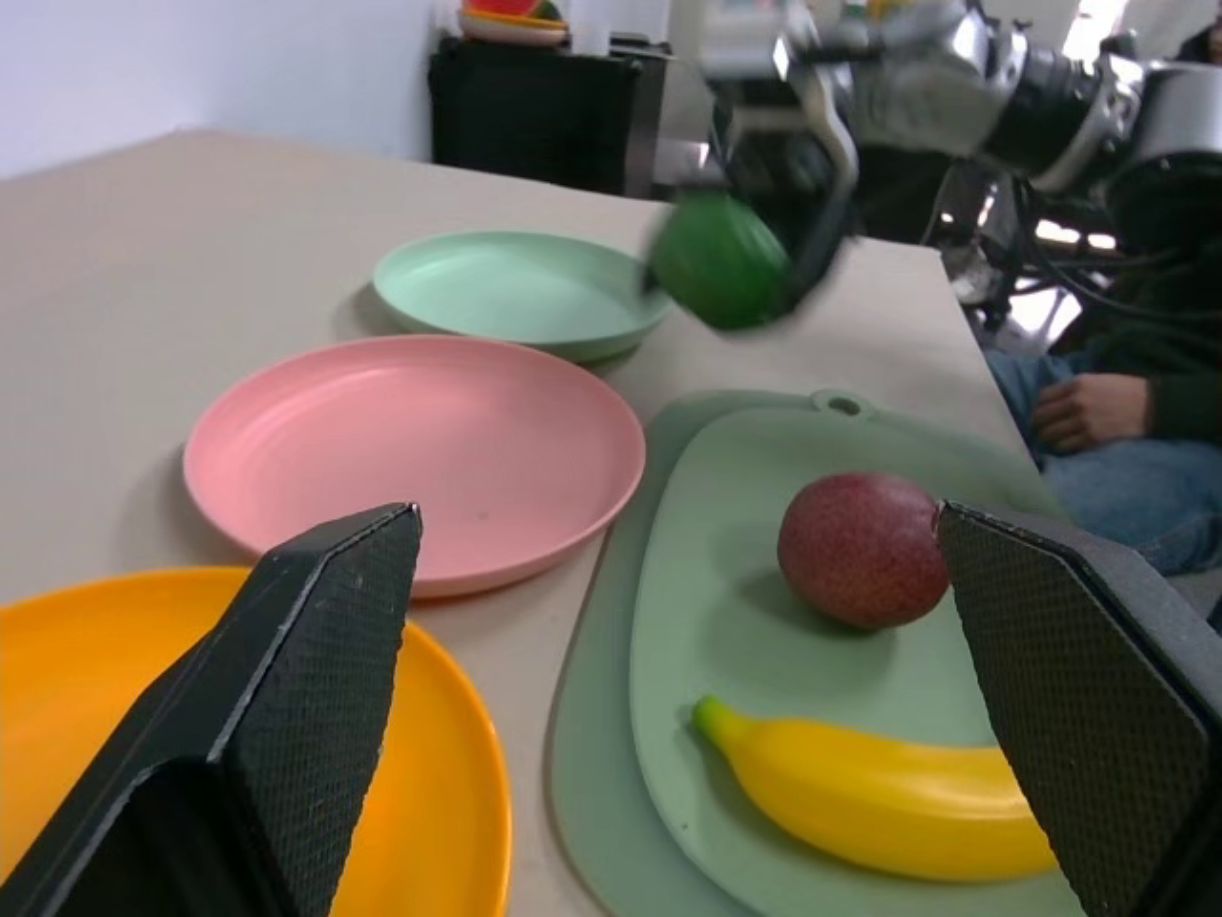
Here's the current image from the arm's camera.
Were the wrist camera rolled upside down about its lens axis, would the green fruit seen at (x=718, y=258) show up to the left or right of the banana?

right

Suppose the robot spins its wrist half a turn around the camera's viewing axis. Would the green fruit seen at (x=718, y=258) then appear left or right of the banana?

right

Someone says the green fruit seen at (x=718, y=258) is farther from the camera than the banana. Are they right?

yes

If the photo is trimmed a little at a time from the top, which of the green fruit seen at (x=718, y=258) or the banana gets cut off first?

the green fruit

